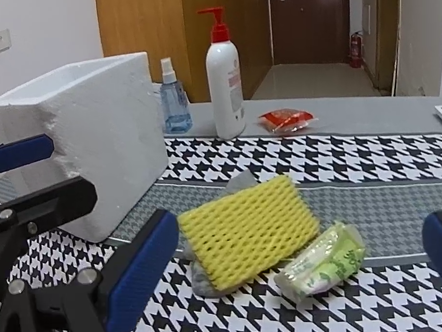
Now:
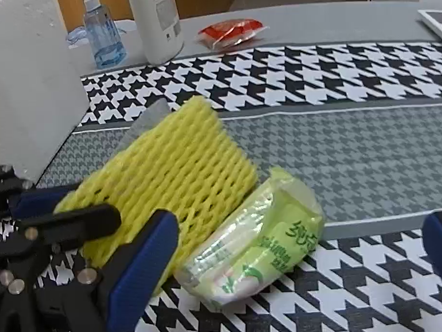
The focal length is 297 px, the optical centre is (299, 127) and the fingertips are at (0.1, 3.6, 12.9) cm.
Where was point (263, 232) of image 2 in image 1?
[331, 254]
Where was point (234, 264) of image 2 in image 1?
[314, 272]
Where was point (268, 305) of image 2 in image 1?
[327, 304]
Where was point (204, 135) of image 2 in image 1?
[287, 198]
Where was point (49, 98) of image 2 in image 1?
[141, 153]
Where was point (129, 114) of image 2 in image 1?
[208, 177]
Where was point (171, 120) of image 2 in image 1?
[263, 185]
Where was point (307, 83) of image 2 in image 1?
[349, 166]
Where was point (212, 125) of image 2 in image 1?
[290, 191]
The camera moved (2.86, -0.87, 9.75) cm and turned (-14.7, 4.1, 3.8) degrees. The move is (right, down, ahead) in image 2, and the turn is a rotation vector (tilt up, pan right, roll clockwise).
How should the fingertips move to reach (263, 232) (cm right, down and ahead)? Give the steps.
In image 1: (331, 254)
Lens distortion: too large to triangulate
Depth by eye ~ 12.5 cm
Right of the camera ~ -1.6 cm
Down from the camera ~ 4.6 cm
Offset = (right, down, depth) - fingertips = (-1.6, 4.6, 12.5) - (0.1, 3.6, 12.9) = (-1.7, 1.0, -0.4) cm
If I closed now, would that point be between the fingertips? yes
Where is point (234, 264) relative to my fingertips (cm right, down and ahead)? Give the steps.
In image 1: (314, 272)
Lens distortion: noticeable, but triangulation still works here
With the camera's turn undone = (314, 272) rotated by (14.7, -4.1, -3.8) degrees = (299, 186)
Parallax in y = 186 - 264 = -78 px
Pixels from centre = 186 - 127 = 59 px
Depth = (focal length * move down - pixels from centre * move ahead) / parallax = (297 * (-0.87) - 59 * 9.75) / (-78) = (-258.39 - 575.25) / (-78) = -833.64 / (-78) = 10.7 cm
Right of the camera ~ -2.6 cm
Down from the camera ~ 5.5 cm
Offset = (right, down, depth) - fingertips = (-2.6, 5.5, 10.7) - (0.1, 3.6, 12.9) = (-2.7, 1.9, -2.2) cm
If I closed now, would that point be between the fingertips? maybe
